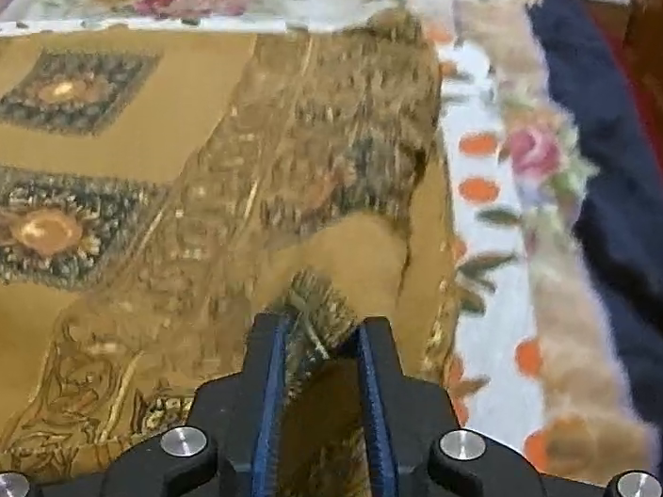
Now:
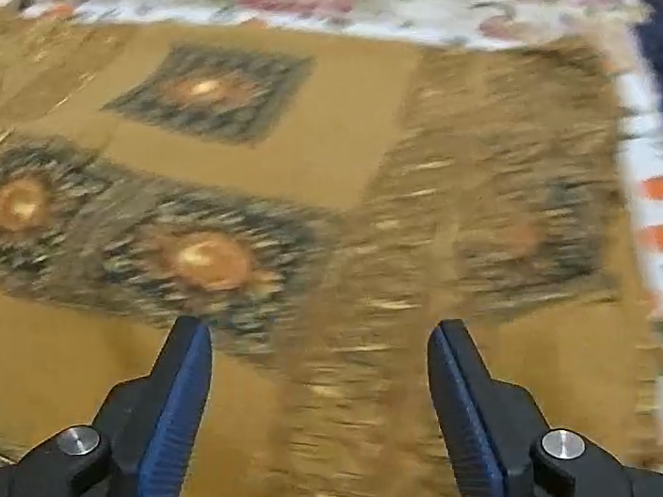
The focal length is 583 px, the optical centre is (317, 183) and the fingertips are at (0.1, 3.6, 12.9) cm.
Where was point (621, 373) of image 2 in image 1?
[394, 304]
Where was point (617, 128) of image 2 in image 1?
[438, 92]
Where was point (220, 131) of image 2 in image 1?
[71, 125]
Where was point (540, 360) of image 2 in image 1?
[316, 294]
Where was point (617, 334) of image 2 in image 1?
[397, 271]
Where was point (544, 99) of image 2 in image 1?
[363, 71]
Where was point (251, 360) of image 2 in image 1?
[68, 304]
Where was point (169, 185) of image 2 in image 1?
[21, 174]
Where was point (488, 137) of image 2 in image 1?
[305, 109]
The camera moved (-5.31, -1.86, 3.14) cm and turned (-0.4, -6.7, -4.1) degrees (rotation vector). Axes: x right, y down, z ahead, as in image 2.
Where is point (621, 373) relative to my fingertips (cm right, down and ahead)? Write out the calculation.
Same point in image 1: (394, 304)
Lens distortion: too large to triangulate
Depth ≈ 16.9 cm
Right of the camera ≈ 10.2 cm
Down from the camera ≈ 6.4 cm
From the fingertips = (right, down, depth) - fingertips = (10.2, 6.4, 16.9) - (0.1, 3.6, 12.9) = (10.1, 2.8, 4.0) cm
If I closed now, would that point be between the fingertips? no
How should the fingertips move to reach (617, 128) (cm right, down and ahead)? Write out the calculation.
Same point in image 1: (438, 92)
Lens distortion: too large to triangulate
Depth ≈ 26.3 cm
Right of the camera ≈ 15.0 cm
Down from the camera ≈ -2.7 cm
From the fingertips = (right, down, depth) - fingertips = (15.0, -2.7, 26.3) - (0.1, 3.6, 12.9) = (14.9, -6.3, 13.4) cm
If I closed now, would that point be between the fingertips? no
